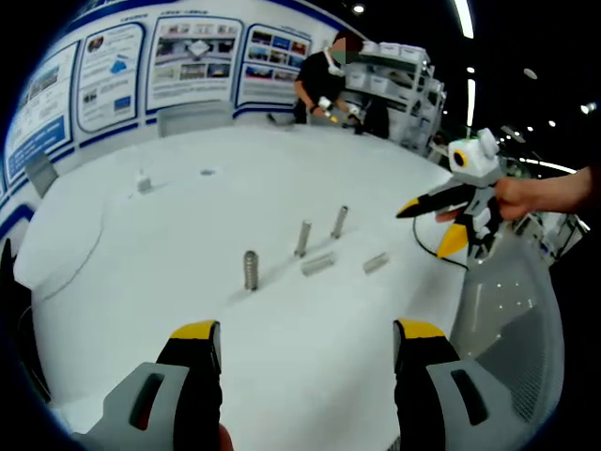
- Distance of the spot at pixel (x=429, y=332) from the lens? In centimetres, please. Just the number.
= 8
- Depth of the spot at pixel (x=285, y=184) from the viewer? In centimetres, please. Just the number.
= 46
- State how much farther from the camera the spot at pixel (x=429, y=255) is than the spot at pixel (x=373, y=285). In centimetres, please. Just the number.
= 8
